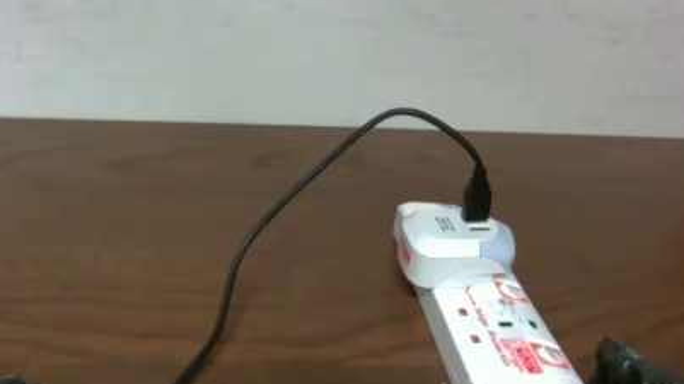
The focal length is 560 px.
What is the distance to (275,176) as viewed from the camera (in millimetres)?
514

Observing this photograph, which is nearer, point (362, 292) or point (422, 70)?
point (362, 292)

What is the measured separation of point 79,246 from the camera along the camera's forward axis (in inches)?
15.35

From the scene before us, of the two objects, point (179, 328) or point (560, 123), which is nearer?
point (179, 328)

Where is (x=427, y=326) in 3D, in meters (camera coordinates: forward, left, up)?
(0.356, -0.054, -0.086)

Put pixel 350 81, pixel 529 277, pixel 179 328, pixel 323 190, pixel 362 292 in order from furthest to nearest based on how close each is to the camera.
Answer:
pixel 350 81 > pixel 323 190 > pixel 529 277 > pixel 362 292 > pixel 179 328

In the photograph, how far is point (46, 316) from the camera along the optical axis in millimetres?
326

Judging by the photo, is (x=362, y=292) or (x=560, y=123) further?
(x=560, y=123)

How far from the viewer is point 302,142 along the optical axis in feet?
1.92

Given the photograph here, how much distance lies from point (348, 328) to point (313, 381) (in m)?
0.05

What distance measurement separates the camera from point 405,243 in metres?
0.36

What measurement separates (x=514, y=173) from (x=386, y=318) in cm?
27.0

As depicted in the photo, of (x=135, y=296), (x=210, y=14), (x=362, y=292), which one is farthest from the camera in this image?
(x=210, y=14)

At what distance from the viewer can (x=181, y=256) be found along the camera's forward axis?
392 mm

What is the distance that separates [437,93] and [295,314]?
1.184 ft

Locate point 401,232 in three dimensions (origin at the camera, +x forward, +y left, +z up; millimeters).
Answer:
(368, -38, -27)

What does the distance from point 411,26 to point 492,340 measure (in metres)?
0.38

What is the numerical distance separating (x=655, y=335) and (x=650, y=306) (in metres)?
0.03

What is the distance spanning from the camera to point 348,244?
426 mm

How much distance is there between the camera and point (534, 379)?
290 millimetres

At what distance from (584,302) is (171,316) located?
0.915ft

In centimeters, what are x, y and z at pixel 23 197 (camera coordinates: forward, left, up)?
(44.2, 26.8, -0.4)

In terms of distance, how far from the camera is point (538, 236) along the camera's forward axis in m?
0.47
